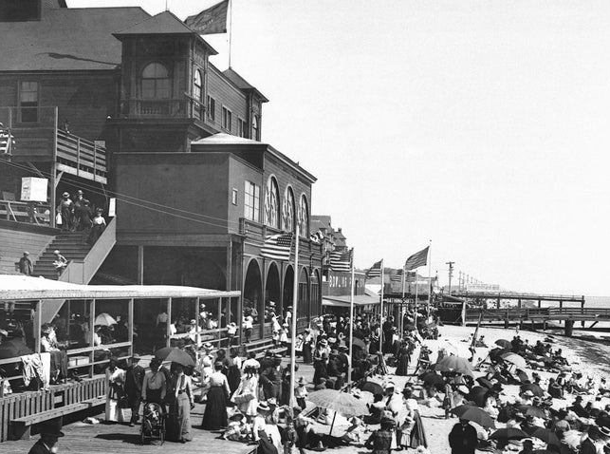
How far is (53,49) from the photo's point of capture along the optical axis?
123ft

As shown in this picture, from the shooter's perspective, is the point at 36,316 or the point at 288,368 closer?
the point at 36,316

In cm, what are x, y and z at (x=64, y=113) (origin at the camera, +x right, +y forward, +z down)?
(-1321, 3610, -621)

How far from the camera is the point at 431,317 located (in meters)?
53.3

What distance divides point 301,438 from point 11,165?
2136 cm

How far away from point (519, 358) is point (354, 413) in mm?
13197

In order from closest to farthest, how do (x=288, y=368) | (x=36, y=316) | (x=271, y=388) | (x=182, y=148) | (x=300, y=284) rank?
1. (x=36, y=316)
2. (x=271, y=388)
3. (x=288, y=368)
4. (x=182, y=148)
5. (x=300, y=284)

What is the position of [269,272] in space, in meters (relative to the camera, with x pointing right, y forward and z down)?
(-1.92, 35.54, 2.47)

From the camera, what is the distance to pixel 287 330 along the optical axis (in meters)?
33.1

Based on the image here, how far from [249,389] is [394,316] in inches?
1428

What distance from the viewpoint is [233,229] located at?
28.7m

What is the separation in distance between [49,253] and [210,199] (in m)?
7.09

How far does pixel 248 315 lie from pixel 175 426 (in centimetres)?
1698

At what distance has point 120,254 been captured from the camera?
29.0m

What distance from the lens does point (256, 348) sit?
2766cm

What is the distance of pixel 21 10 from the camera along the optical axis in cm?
3932

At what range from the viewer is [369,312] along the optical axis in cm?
5969

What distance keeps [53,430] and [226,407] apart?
7.49 meters

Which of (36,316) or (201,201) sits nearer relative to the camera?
(36,316)

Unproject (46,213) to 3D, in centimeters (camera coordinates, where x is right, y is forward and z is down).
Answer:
(-1081, 2754, -57)

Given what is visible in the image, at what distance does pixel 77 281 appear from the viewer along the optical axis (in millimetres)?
24597

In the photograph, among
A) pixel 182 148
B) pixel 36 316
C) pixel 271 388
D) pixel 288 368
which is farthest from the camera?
pixel 182 148

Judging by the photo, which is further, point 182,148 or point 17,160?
point 182,148
